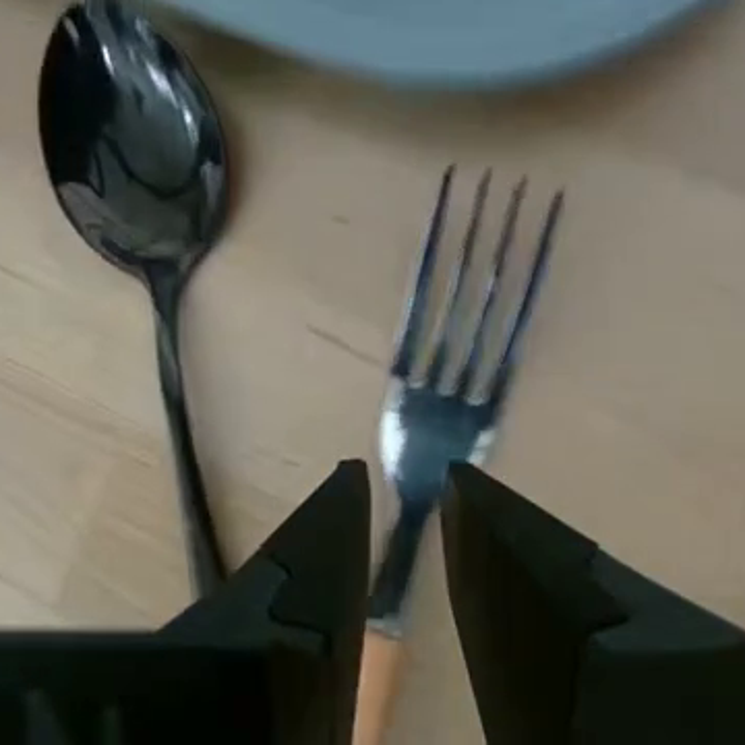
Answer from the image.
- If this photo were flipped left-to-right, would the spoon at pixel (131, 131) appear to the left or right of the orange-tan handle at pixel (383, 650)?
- right
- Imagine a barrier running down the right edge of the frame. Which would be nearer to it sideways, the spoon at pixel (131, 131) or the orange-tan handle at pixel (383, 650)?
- the orange-tan handle
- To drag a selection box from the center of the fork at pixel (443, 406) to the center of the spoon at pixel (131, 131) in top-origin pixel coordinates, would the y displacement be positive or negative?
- negative
